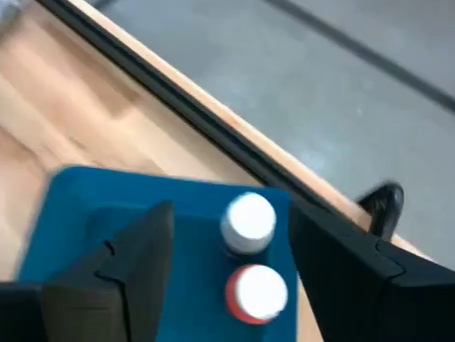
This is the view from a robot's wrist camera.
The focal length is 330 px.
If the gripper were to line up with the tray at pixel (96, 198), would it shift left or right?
From what I can see, left.

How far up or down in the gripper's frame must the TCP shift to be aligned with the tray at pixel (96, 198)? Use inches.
The gripper should go 3.1 inches down.

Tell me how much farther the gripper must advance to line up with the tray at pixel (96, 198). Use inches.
Approx. 6.4 inches.

